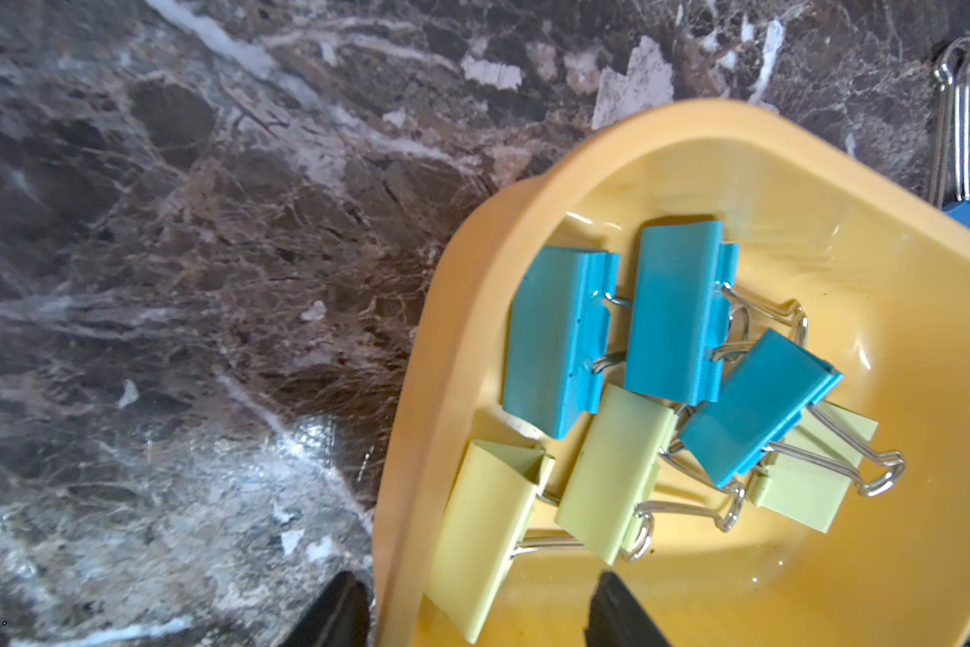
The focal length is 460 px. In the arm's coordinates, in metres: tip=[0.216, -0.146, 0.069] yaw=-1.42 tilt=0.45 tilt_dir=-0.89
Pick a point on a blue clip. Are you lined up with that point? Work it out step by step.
Blue clip: pixel (560, 317)
Where the gripper would land: (410, 460)
Error right in the image ~ 0.039 m
Error up in the image ~ 0.046 m
Image right, in the arm's axes = (cos(yaw), sin(yaw)) = (cos(-1.42), sin(-1.42)) = (0.150, -0.989)
Image up, in the arm's axes = (-sin(yaw), cos(yaw)) = (0.989, 0.150)
Move = error right * image right + error up * image up = 0.039 * (0.150, -0.989) + 0.046 * (0.989, 0.150) = (0.051, -0.032) m
Goal = tip + move = (0.216, -0.146) + (0.051, -0.032) = (0.267, -0.178) m
Length of the move = sqrt(0.051**2 + (-0.032)**2) = 0.060 m
Lined up (within 0.02 m)? 0.060 >= 0.02, so no
